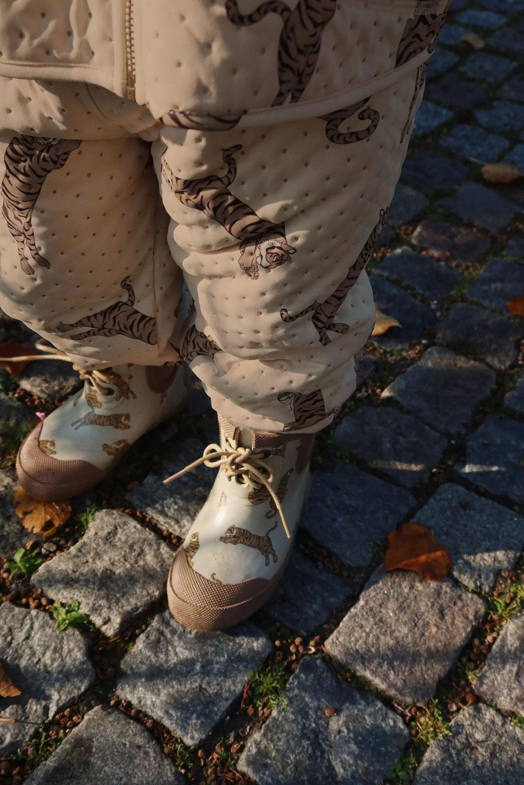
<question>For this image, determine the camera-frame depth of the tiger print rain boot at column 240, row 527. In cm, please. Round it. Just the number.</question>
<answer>59</answer>
